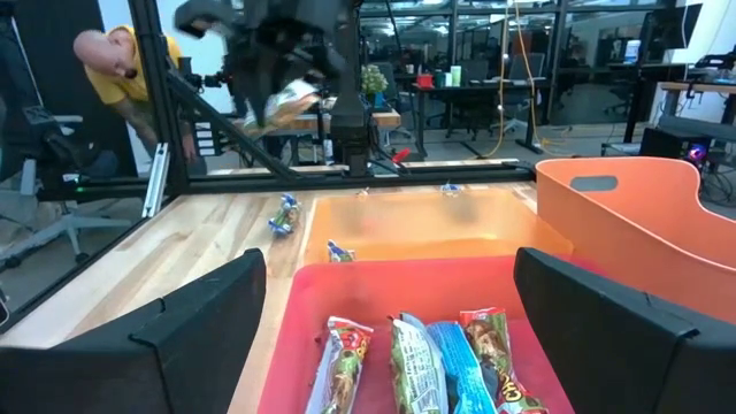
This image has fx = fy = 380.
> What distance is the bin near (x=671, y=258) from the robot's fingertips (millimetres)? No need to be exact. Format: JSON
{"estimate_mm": 226}
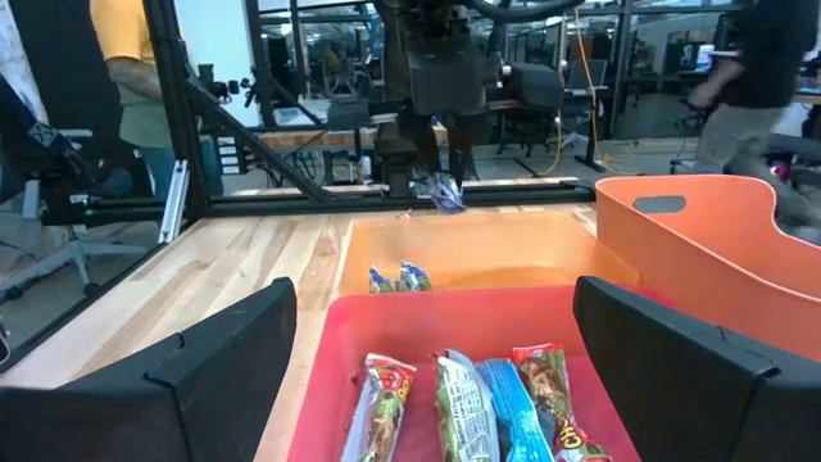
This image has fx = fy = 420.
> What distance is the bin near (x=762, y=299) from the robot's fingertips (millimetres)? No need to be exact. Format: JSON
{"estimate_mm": 225}
